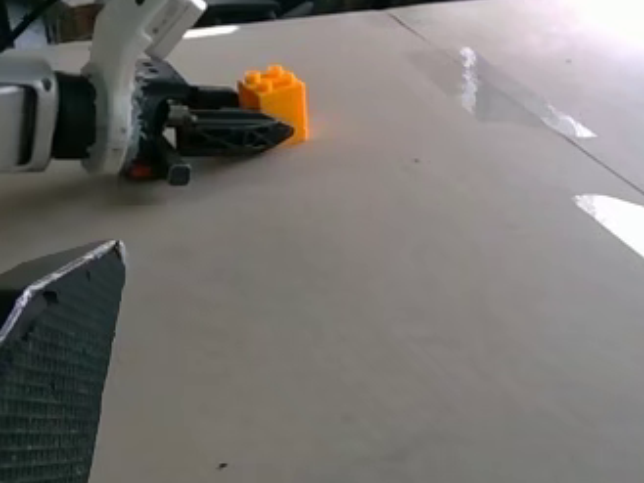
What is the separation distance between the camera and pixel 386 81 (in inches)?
22.80

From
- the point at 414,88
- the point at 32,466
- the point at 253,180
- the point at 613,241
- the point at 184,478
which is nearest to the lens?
the point at 32,466

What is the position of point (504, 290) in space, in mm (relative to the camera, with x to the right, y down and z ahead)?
(79, 21, 342)

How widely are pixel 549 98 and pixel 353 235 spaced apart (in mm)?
227

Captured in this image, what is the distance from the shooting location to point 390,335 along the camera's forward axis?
0.32 m

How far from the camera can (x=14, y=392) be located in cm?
7.1

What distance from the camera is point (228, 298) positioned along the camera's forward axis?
344 millimetres

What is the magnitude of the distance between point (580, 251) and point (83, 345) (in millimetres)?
316

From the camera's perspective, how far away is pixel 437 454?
26.3 centimetres

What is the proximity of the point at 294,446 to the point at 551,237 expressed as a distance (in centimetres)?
17.6

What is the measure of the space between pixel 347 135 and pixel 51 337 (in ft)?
1.39

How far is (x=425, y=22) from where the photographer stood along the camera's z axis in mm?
723

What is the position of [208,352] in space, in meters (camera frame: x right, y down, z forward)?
(-0.045, 0.044, 0.313)

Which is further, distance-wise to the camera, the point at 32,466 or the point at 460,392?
the point at 460,392

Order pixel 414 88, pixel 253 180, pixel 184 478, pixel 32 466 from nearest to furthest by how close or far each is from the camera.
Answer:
1. pixel 32 466
2. pixel 184 478
3. pixel 253 180
4. pixel 414 88

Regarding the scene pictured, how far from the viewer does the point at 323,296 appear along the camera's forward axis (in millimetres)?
343

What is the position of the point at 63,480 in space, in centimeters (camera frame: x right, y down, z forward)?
(-2.7, 2.4, 8.2)

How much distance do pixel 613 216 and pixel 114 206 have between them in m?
0.26

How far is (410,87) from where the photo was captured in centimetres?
56.8

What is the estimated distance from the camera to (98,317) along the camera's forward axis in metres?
0.09

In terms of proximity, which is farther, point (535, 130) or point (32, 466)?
point (535, 130)

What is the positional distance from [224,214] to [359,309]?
11.1 centimetres

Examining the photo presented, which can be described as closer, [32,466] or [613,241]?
[32,466]
